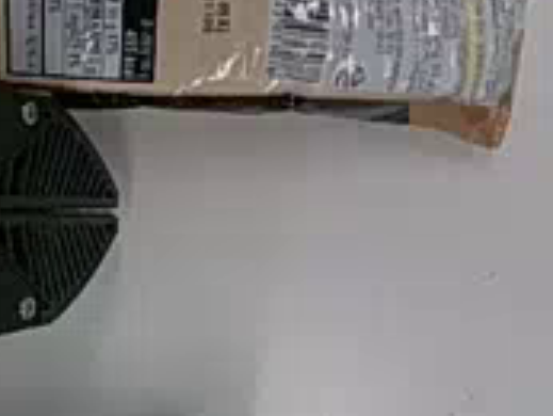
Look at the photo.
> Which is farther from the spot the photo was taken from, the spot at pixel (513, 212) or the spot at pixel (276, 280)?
The more distant is the spot at pixel (513, 212).
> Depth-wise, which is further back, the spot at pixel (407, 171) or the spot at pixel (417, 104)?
That's the spot at pixel (407, 171).
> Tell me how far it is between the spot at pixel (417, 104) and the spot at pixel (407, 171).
Just about 4.1 centimetres.
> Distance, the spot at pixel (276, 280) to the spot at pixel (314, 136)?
About 5.2 centimetres apart.
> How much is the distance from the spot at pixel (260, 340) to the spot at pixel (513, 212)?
Close to 13.0 centimetres.
